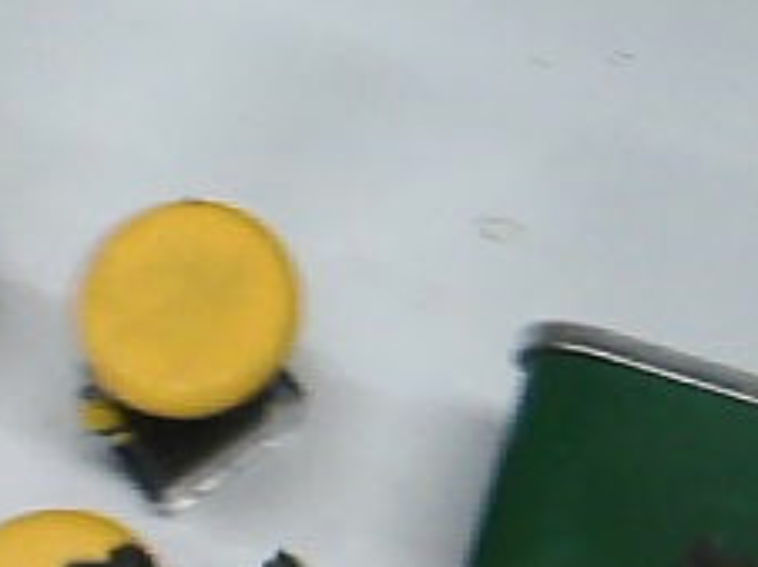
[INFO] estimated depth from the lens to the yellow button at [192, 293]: 27 cm
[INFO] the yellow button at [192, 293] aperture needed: 4 cm
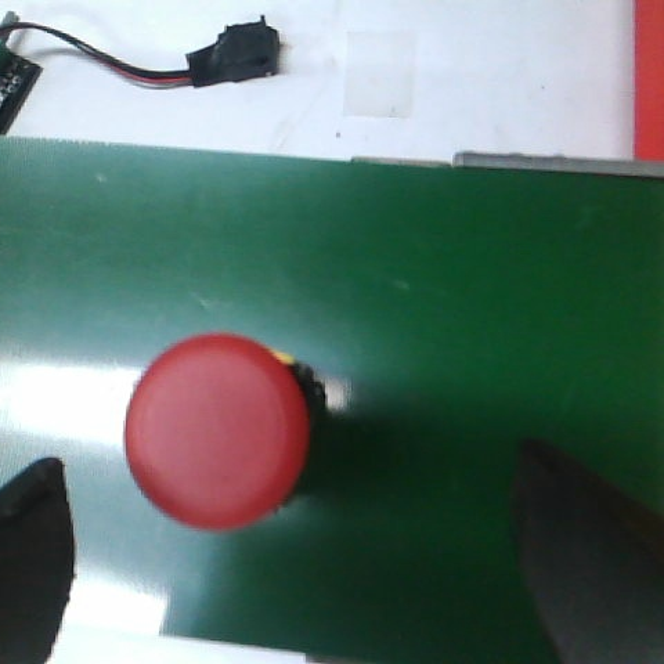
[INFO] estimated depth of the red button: 11 cm
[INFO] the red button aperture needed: 3 cm
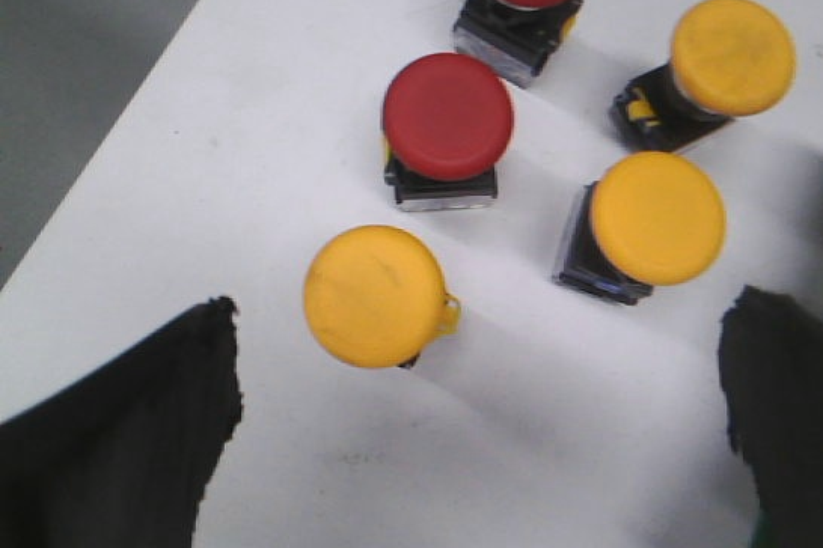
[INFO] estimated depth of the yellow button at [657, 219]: 21 cm
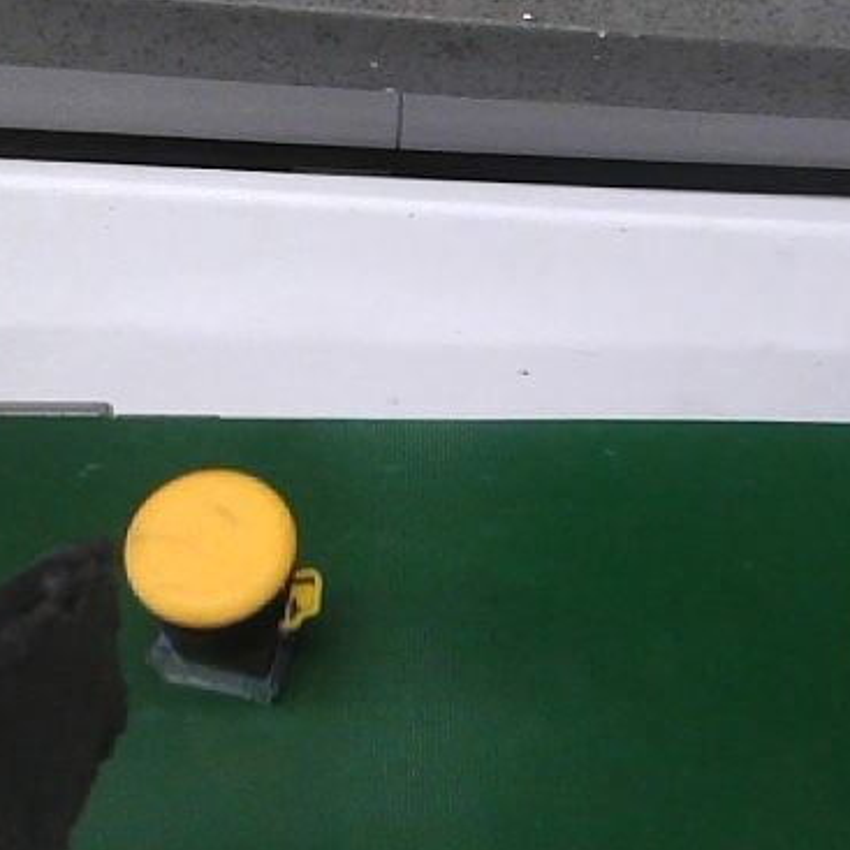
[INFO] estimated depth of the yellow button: 26 cm
